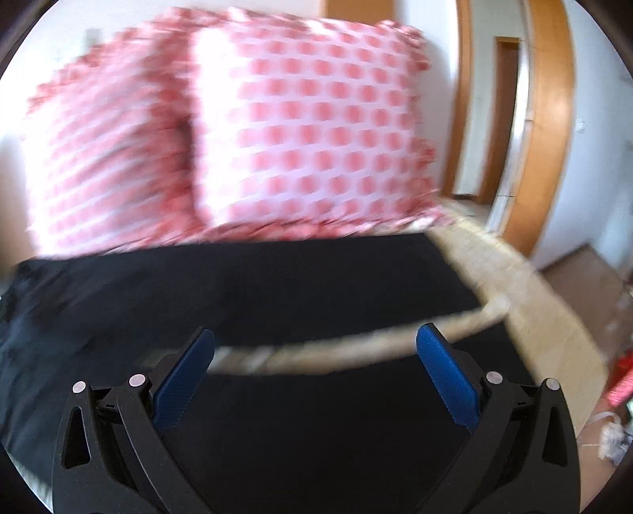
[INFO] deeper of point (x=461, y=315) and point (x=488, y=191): point (x=488, y=191)
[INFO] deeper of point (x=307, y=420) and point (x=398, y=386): point (x=398, y=386)
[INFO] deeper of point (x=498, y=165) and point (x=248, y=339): point (x=498, y=165)
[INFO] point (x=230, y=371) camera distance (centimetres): 20
